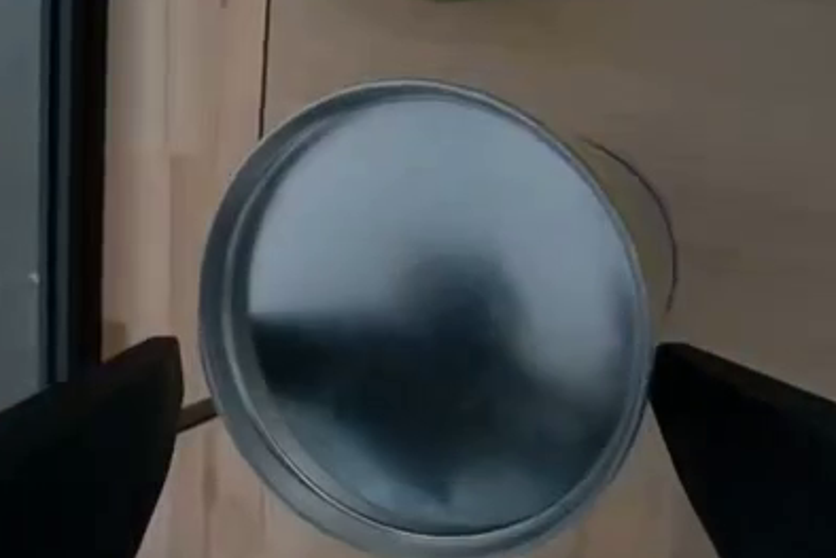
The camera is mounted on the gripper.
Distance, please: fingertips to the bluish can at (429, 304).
approx. 1.2 centimetres
